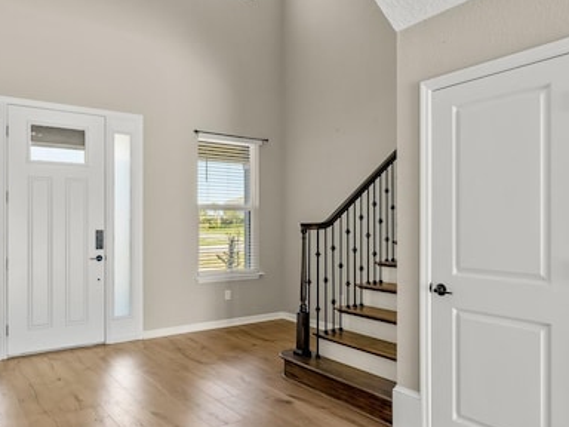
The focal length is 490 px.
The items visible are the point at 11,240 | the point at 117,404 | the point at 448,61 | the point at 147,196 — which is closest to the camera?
the point at 448,61

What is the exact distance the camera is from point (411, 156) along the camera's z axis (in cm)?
284

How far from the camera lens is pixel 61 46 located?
16.0ft

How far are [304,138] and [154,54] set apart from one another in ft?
6.54

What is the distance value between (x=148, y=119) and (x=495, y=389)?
432 centimetres

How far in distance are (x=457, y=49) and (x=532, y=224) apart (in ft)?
3.29

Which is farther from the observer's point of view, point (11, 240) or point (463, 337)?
point (11, 240)

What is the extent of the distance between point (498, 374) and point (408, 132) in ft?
4.54

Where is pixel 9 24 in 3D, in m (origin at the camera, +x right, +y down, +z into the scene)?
(-2.57, -1.76, 4.61)

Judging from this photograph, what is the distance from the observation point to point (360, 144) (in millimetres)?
5362

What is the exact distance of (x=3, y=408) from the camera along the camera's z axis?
3255mm

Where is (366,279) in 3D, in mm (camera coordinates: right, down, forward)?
(838, 681, 4993)

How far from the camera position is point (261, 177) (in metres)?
6.25

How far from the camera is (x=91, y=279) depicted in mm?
4904

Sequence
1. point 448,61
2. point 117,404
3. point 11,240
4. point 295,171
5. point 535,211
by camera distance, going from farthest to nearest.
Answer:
point 295,171 → point 11,240 → point 117,404 → point 448,61 → point 535,211

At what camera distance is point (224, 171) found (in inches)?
238

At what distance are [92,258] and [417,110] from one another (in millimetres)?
3577

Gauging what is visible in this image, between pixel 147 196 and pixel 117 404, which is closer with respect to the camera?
pixel 117 404

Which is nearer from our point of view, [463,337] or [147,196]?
[463,337]

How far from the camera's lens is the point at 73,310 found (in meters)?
4.80

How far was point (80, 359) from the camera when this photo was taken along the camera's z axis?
4.44 m

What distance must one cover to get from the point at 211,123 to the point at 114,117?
116 cm

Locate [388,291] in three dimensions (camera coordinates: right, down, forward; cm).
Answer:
(83, 63, 389)
